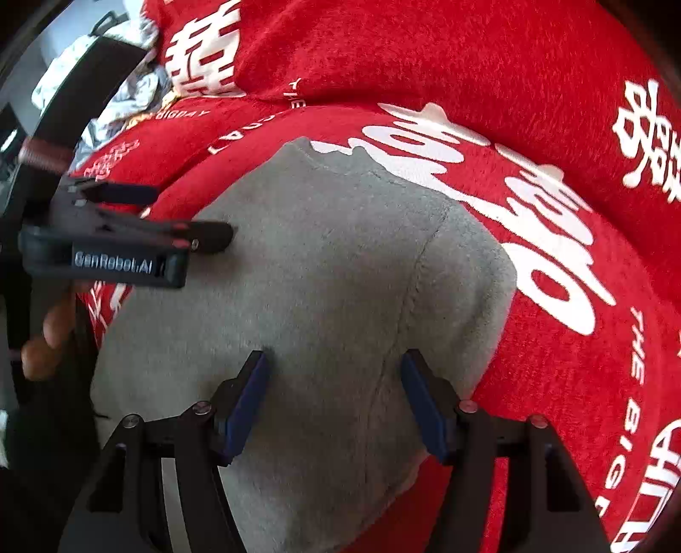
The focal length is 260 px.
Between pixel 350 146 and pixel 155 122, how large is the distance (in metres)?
0.53

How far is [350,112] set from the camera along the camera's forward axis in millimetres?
347

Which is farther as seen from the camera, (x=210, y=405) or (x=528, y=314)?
(x=528, y=314)

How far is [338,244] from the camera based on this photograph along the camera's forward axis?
0.485 ft

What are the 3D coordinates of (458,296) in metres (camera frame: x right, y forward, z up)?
(0.064, 0.126, -0.003)

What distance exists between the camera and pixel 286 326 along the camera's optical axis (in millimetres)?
122

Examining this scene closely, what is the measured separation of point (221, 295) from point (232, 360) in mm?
37

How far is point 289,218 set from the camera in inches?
6.37

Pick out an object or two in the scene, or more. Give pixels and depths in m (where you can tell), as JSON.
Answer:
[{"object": "sweater", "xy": [332, 255], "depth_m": 0.143}, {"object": "pale cloth", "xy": [128, 85]}]

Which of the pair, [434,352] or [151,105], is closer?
[434,352]

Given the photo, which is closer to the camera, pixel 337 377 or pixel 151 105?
pixel 337 377

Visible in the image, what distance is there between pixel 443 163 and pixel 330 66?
237 millimetres

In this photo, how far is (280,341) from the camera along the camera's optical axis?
0.12 metres

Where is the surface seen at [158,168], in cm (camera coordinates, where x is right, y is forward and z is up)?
(-28.2, 31.7, 19.5)

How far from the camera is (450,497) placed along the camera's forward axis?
0.141ft

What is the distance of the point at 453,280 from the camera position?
0.427 ft

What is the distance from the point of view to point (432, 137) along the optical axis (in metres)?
0.29

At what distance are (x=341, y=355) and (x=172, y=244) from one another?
0.285 ft
